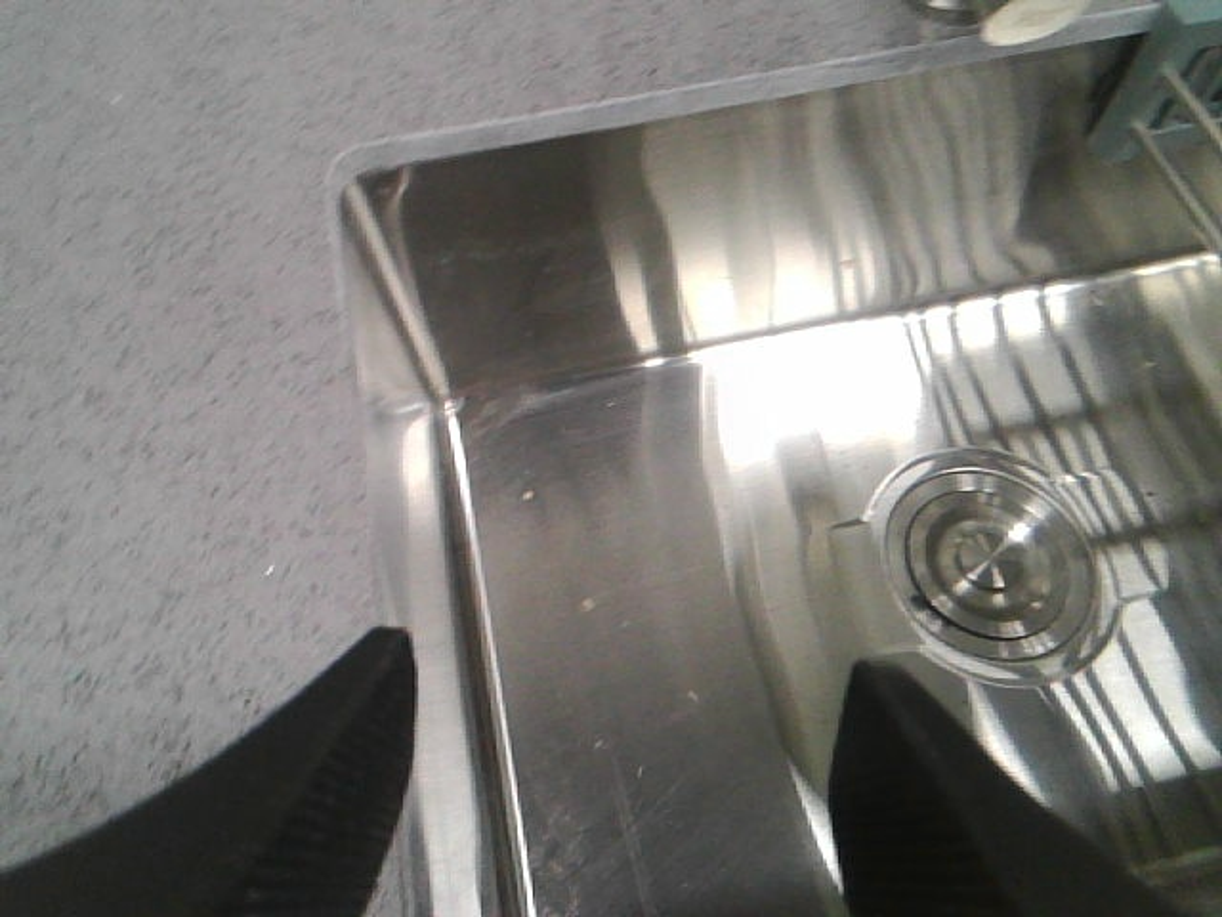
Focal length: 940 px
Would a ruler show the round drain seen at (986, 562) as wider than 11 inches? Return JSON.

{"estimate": false}

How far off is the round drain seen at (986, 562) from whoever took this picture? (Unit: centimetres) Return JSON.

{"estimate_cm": 54.0}

